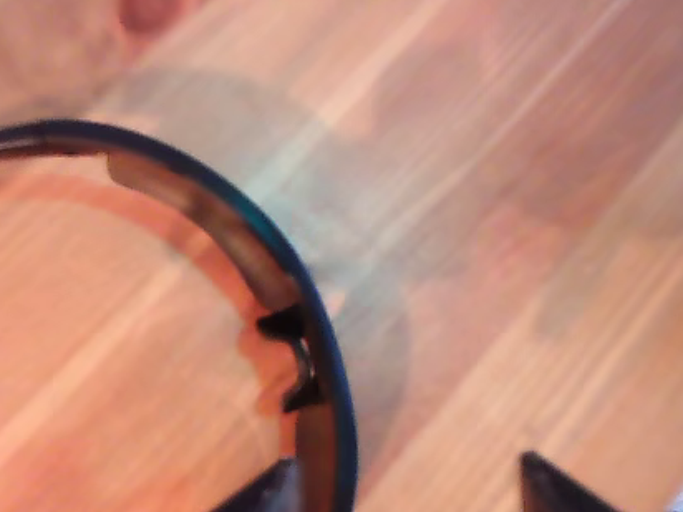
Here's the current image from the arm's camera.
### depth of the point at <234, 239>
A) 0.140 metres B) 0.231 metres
B)

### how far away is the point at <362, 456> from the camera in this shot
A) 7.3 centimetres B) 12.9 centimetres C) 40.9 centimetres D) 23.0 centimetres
D)

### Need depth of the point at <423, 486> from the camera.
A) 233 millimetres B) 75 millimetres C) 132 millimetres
A)

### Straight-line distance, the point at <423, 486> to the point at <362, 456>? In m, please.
0.023 metres.

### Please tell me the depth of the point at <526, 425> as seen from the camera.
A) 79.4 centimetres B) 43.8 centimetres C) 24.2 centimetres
C)

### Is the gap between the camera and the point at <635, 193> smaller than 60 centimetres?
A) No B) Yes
B)

